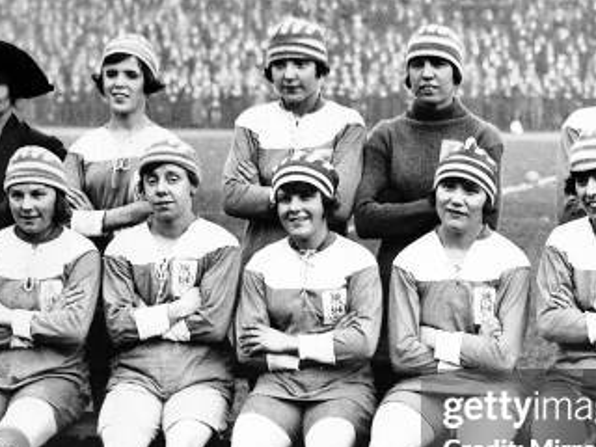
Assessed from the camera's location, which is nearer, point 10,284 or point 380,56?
point 10,284

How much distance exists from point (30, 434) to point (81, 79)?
27973mm

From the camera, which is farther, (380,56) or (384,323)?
(380,56)

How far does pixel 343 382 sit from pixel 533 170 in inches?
686

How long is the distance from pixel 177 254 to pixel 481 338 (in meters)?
1.25

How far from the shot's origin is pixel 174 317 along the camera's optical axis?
570cm

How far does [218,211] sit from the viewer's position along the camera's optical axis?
17.2 meters

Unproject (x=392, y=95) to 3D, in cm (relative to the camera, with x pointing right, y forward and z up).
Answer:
(200, 3140, 270)

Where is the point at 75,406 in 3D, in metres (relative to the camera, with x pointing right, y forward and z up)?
(-0.86, 5.69, -0.71)

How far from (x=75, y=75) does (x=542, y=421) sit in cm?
2887

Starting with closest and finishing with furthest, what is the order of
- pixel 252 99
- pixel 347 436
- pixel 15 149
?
pixel 347 436
pixel 15 149
pixel 252 99

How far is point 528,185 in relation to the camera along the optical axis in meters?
20.5

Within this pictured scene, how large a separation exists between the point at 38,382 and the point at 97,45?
3155 centimetres

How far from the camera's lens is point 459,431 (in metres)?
5.38

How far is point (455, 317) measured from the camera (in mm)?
5572

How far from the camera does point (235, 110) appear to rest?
31060mm

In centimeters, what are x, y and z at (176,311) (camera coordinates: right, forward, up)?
(-47, 570, -34)

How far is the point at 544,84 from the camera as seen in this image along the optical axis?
107 ft

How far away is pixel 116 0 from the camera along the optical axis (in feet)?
129

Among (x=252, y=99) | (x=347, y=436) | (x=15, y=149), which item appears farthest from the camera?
(x=252, y=99)

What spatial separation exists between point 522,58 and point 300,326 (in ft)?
96.8

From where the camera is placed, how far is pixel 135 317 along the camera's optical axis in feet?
18.6

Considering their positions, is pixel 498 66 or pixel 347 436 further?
pixel 498 66
